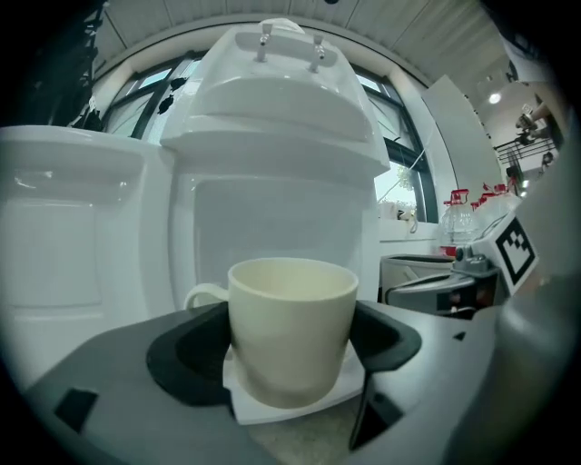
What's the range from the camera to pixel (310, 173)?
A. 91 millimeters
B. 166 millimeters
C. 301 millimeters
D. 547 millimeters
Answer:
B.
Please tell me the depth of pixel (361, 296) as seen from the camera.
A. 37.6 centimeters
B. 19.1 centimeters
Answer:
B.
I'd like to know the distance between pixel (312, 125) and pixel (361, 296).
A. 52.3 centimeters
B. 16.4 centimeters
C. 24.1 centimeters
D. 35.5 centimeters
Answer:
C.
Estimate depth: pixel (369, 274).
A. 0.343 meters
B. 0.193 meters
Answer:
B.
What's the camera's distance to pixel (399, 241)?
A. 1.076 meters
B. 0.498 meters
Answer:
B.
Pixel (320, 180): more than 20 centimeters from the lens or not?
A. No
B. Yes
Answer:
A.
